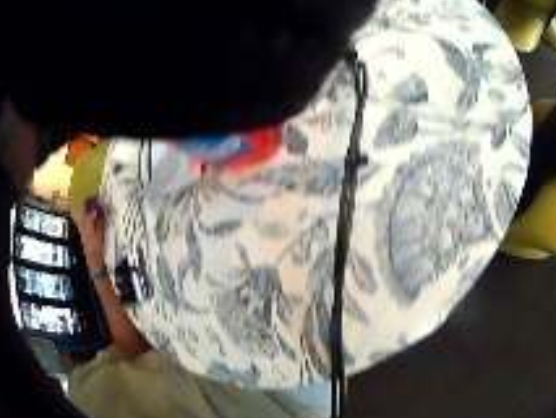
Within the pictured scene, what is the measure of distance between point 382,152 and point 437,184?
48mm

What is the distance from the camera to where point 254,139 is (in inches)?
6.18

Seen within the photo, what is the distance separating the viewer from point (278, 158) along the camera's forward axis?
0.175 meters

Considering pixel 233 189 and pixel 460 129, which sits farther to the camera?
pixel 233 189

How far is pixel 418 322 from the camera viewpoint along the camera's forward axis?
3.86 inches

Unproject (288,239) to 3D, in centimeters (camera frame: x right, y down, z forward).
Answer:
(0.8, 2.4, 15.5)

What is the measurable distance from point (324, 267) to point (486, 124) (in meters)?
0.175

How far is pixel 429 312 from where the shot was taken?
0.096 meters

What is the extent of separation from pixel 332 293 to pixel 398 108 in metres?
0.157

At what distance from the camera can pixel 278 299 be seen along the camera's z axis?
15.1 centimetres

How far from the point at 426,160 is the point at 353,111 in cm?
7.6

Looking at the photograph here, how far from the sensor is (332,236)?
0.452ft

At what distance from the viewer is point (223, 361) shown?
0.170 m

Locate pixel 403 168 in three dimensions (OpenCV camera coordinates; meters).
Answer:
(0.089, -0.029, 0.121)

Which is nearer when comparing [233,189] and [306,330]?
[306,330]

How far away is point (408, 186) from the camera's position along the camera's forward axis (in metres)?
0.117

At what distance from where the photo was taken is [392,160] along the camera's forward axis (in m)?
0.126

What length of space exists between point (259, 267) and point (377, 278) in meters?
0.093

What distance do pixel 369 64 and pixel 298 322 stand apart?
9.57 inches

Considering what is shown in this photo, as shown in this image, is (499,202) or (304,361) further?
(304,361)

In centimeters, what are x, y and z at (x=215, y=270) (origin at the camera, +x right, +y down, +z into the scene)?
(-6.2, 5.9, 18.8)
